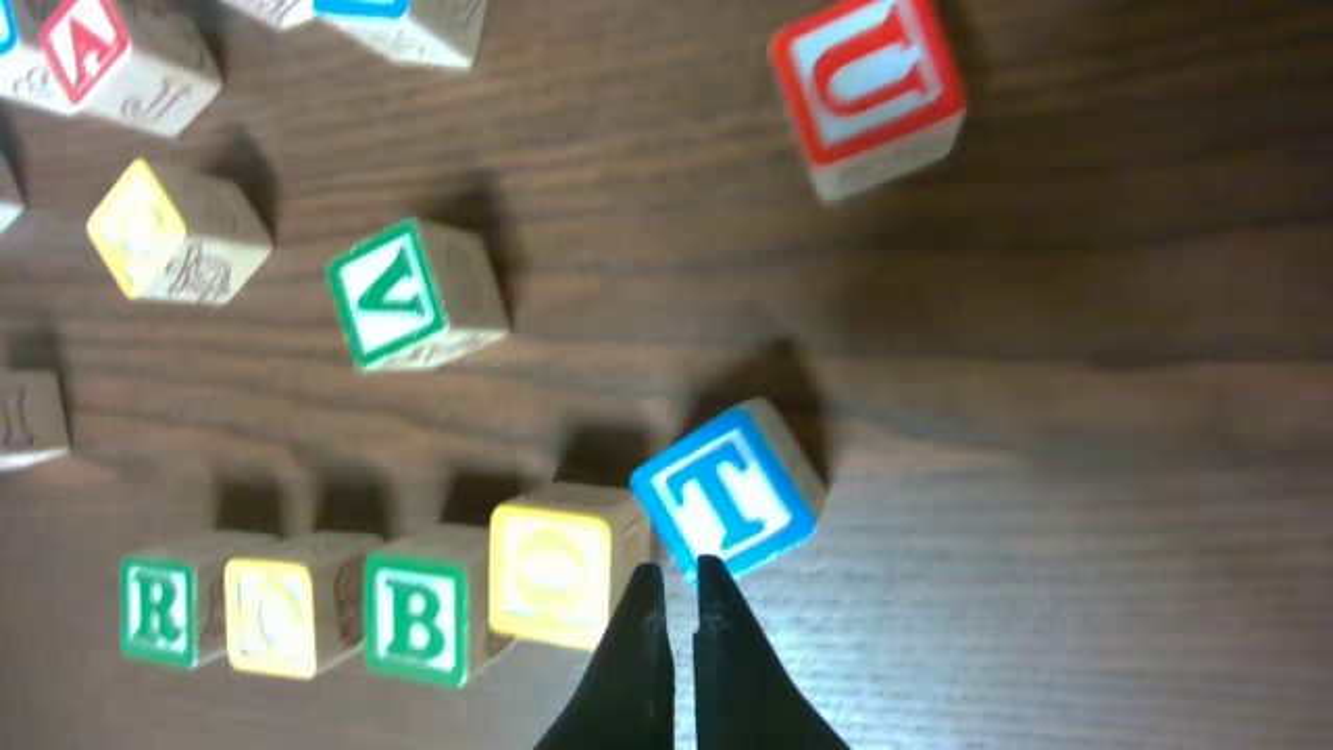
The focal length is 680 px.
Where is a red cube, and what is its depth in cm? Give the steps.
Position in the image: (859, 59)
Edges: (792, 118), (950, 60)
Apparent size = √((950 − 792)² + (118 − 60)²) = 168 px
True size ≈ 3.0 cm
Distance = focal length × true size ÷ apparent size = 680 × 3.0 ÷ 168 = 12.1 cm
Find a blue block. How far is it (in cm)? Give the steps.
Position in the image: (730, 507)
Edges: (693, 434), (770, 559)
Apparent size = √((770 − 693)² + (559 − 434)²) = 147 px
True size ≈ 3.0 cm
Distance = focal length × true size ÷ apparent size = 680 × 3.0 ÷ 147 = 13.9 cm
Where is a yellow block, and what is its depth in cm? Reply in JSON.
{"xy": [136, 226], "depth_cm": 19.2}
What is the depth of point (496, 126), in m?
0.189
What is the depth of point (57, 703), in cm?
25.1
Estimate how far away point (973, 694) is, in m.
0.154
